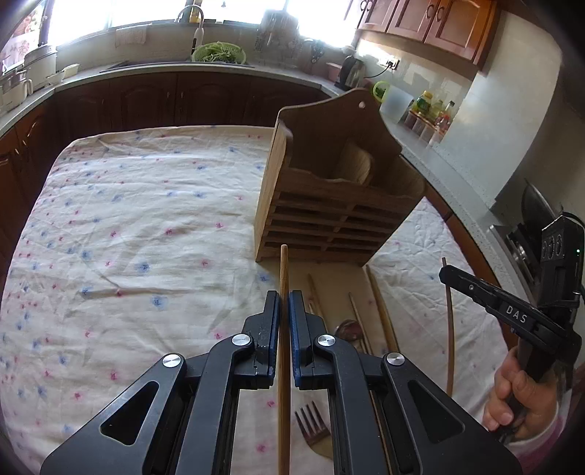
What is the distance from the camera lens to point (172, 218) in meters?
0.24

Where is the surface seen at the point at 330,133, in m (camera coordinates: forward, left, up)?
(0.192, -0.046, 0.100)

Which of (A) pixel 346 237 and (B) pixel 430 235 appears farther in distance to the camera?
(B) pixel 430 235

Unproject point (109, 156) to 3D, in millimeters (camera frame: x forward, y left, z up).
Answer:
(282, 292, 142)

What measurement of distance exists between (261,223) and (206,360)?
0.17m

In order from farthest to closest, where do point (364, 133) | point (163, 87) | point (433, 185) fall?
1. point (163, 87)
2. point (433, 185)
3. point (364, 133)

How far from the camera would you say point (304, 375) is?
6.2 centimetres

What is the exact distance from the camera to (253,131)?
0.39 meters

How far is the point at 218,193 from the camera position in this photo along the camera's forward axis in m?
0.29

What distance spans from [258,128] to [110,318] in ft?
1.26

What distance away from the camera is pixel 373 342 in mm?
209

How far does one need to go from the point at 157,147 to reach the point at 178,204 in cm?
15.4

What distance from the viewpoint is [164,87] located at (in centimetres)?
75.5

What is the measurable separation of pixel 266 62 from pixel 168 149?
122.1 centimetres

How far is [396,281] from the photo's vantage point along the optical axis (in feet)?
0.90

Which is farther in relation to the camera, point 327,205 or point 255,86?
point 255,86

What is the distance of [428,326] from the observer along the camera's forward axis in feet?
0.78

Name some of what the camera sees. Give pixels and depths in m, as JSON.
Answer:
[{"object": "holder", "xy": [329, 205], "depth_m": 0.187}, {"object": "chopstick", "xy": [284, 270], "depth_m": 0.131}, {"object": "desk", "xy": [127, 238], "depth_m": 0.207}]
